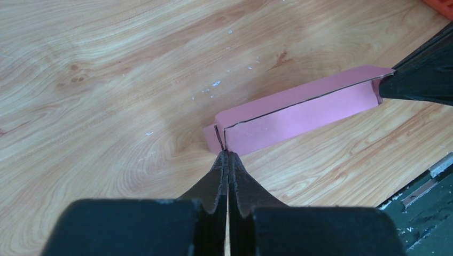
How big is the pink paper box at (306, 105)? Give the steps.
Physical size ≈ 14.6 cm
Edge pixels: (207, 142), (380, 79)
Apparent size = √((380 − 207)² + (142 − 79)²) = 184 px
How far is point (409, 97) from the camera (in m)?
0.151
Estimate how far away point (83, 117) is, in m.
0.201
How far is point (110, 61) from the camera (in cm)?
20.5
